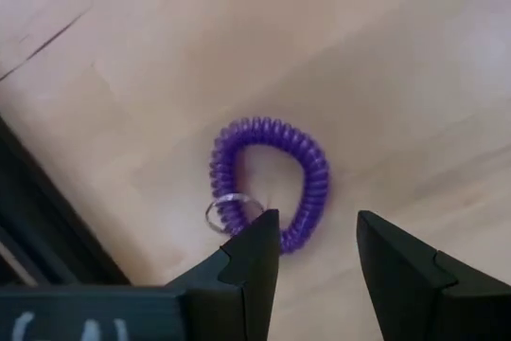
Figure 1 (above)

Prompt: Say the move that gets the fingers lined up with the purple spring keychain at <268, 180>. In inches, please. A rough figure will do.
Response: left: 1 inch, then up: 0 inches

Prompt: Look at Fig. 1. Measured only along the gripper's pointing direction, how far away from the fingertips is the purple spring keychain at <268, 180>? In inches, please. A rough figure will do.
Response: approximately 1 inch

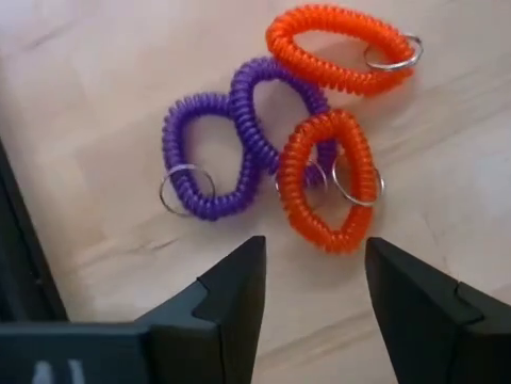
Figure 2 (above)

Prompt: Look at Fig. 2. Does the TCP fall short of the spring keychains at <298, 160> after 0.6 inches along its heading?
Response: yes

